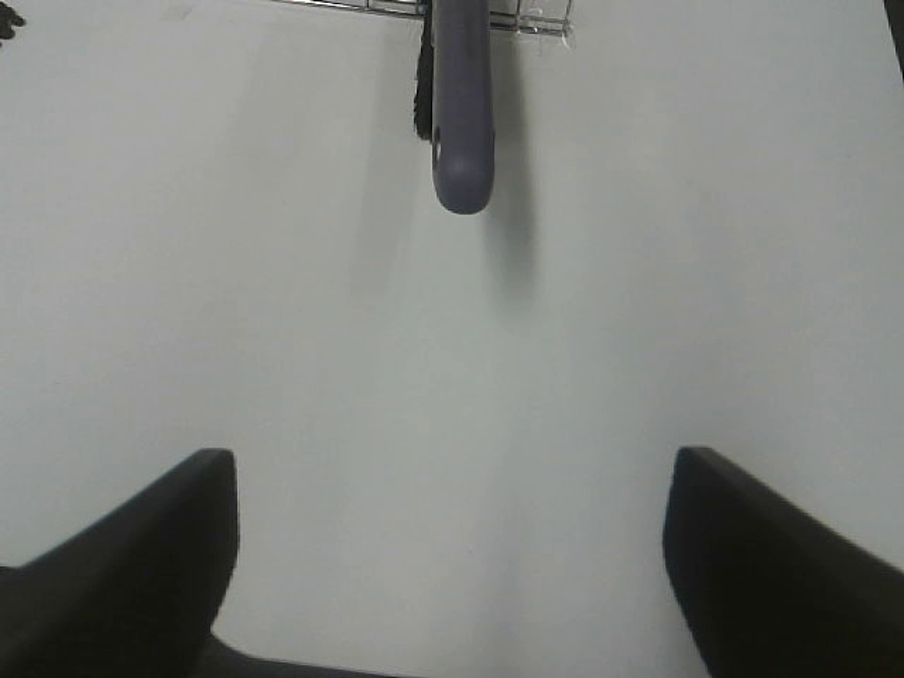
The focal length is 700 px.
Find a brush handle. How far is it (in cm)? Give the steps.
Location: (462, 84)
Edge pixels: (434, 107), (492, 107)
Apparent size = 492 - 434 = 58 px
Real size: about 2.6 cm
Distance from the camera = focal length * real size / apparent size = 700 * 2.6 / 58 = 31.4 cm
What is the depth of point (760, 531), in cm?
9.1
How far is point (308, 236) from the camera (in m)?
0.434
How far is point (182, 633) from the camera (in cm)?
9.8
